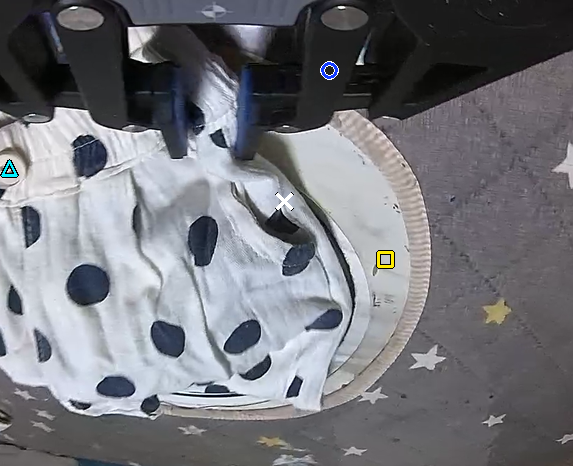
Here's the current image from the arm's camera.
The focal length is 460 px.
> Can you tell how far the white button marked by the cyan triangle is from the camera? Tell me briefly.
Roughly 16.8 cm from the viewpoint.
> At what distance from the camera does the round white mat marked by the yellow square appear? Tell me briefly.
22.9 cm or so.
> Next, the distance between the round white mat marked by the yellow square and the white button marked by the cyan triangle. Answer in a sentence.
They're about 18.5 cm apart.
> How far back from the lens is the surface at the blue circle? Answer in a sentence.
The depth is 8.0 cm.
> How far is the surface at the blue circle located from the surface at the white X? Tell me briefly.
About 12.0 cm, straight-line.
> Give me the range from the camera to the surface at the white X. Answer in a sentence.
That's 19.9 cm.
